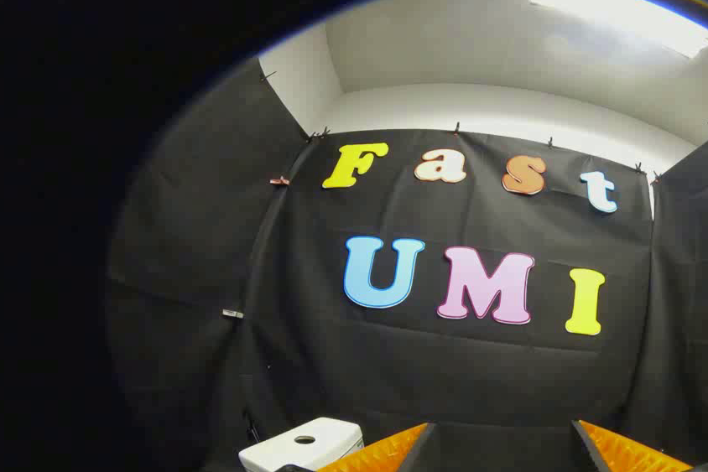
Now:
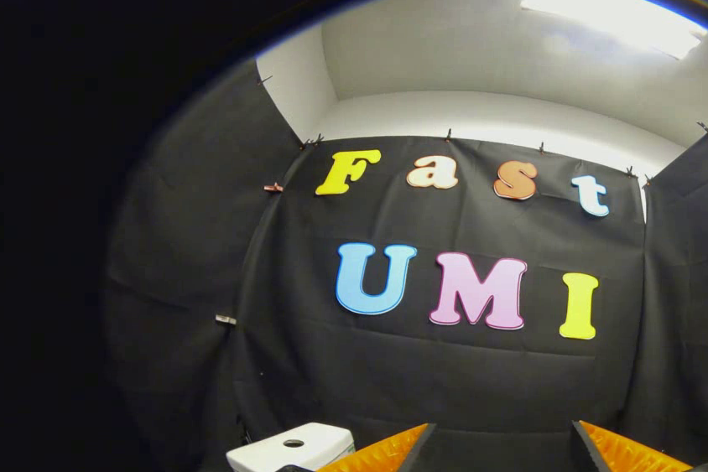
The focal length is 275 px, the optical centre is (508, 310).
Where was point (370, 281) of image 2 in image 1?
[378, 274]
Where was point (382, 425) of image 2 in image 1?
[390, 418]
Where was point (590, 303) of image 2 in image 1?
[597, 299]
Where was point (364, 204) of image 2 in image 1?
[372, 197]
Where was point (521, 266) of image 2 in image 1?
[528, 261]
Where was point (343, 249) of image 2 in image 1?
[351, 243]
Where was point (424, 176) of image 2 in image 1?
[432, 170]
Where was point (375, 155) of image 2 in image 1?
[382, 148]
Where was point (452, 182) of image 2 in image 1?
[460, 176]
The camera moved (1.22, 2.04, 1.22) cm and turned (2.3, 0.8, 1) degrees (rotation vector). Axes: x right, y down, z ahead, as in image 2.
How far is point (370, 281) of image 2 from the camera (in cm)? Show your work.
Match in image 1: (378, 274)
Lens distortion: too large to triangulate
Depth by eye ~ 93.4 cm
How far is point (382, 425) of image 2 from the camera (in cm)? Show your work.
Match in image 1: (390, 418)
Lens distortion: too large to triangulate
Depth by eye ~ 84.0 cm
